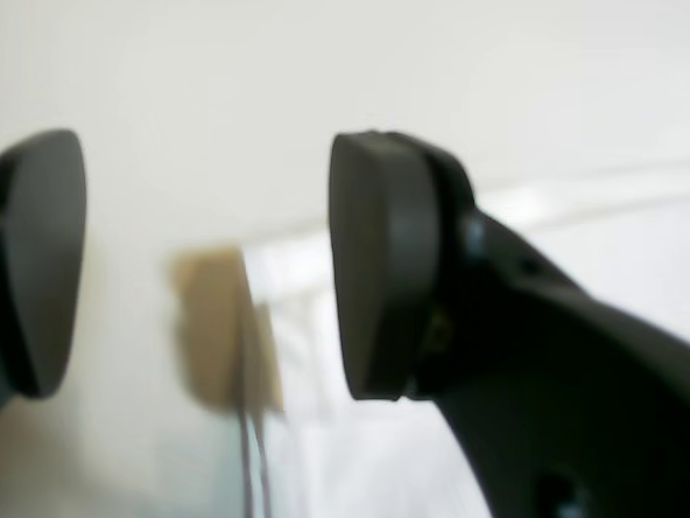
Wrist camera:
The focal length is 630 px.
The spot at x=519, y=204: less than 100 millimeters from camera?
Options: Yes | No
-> No
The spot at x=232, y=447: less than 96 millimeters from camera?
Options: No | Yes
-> No
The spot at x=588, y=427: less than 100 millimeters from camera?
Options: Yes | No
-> Yes
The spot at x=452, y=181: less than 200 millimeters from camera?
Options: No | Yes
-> Yes
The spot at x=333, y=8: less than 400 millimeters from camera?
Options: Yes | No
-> Yes
